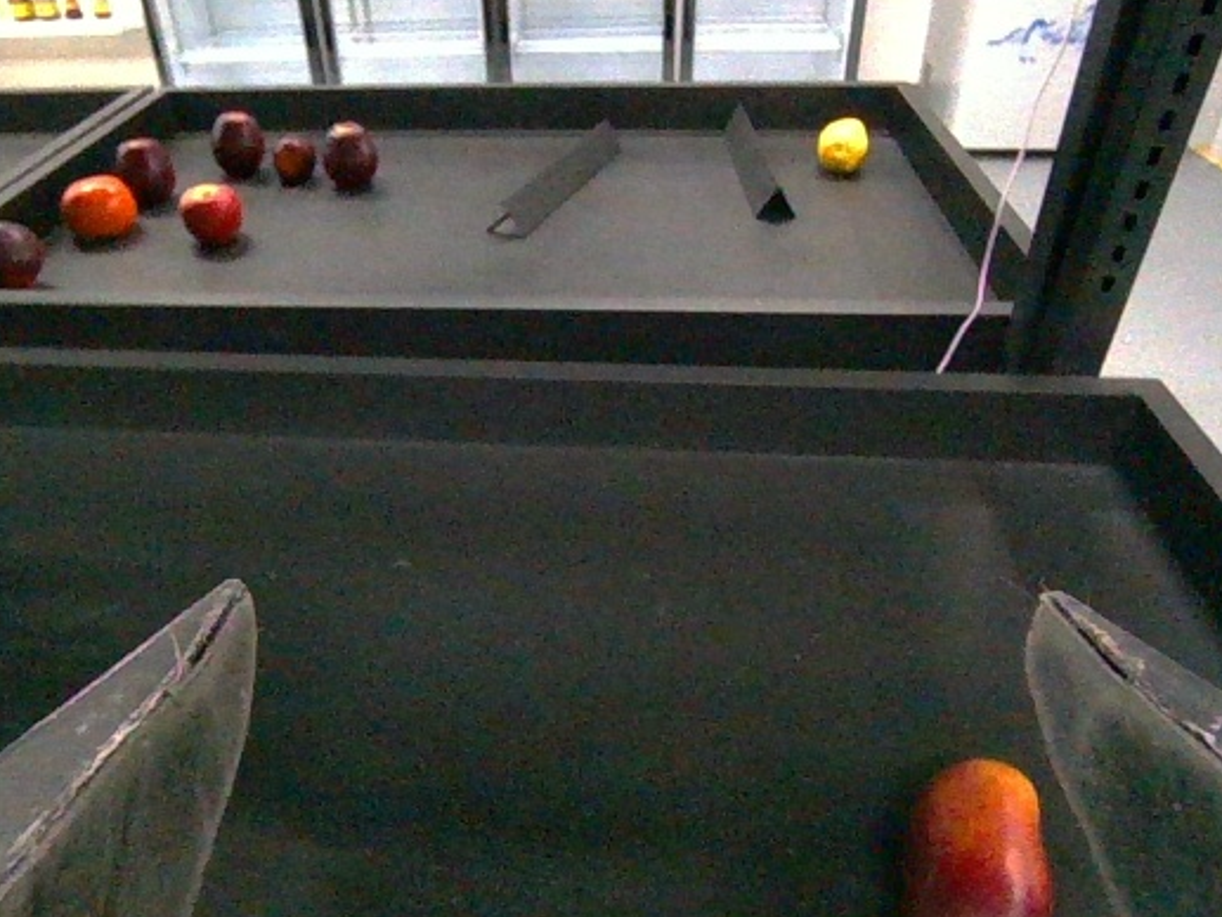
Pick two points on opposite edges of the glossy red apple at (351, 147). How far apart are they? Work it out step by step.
Physical size ≈ 9.1 cm
Endpoints: (351, 121), (351, 190)
Size in the image = 190 − 121 = 69 px
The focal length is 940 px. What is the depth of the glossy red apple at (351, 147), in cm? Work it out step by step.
Distance from the camera = focal length × physical size / size in the image = 940 × 9.1 / 69 = 124.0 cm
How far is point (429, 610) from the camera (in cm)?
65.2
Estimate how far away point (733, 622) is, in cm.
64.0
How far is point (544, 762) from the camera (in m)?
0.551
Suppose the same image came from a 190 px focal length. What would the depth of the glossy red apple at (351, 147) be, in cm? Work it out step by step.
Distance from the camera = focal length × physical size / size in the image = 190 × 9.1 / 69 = 25.1 cm
